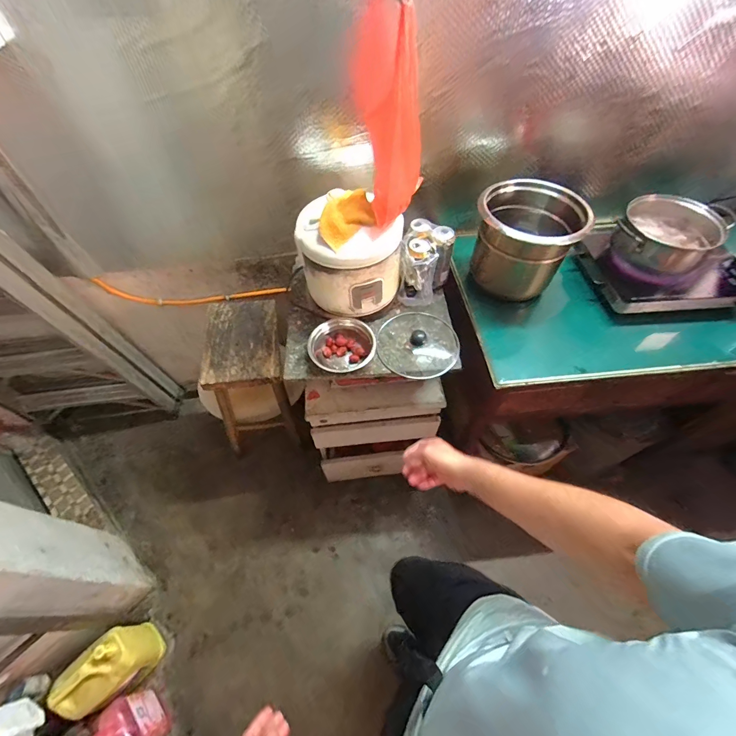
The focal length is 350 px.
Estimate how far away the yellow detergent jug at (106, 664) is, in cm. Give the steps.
Edges: (52, 712), (158, 628)
Real size: about 40.2 cm
Size in pixels = sqrt((158 - 52)^2 + (712 - 628)^2) = 135 px
Depth = focal length * real size / size in pixels = 350 * 40.2 / 135 = 104.2 cm
